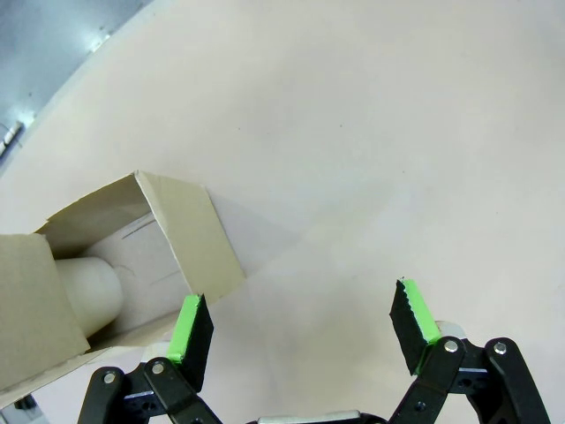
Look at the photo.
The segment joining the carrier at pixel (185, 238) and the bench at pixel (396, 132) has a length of 7 inches.
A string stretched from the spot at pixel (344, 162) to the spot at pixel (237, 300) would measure 5 inches.
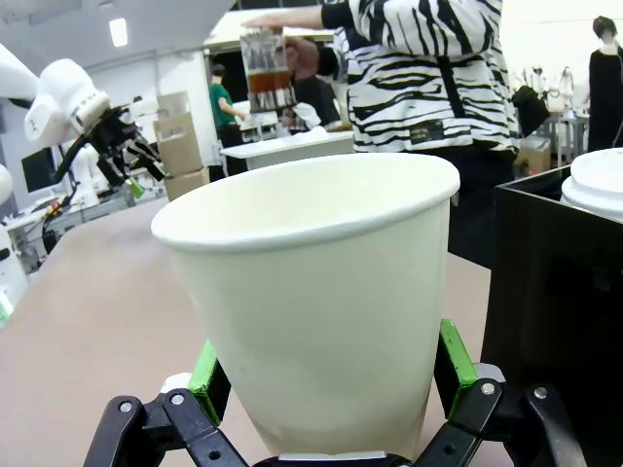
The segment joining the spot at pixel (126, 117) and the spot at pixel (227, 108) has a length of 161 inches.
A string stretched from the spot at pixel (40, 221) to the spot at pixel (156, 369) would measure 90 inches.
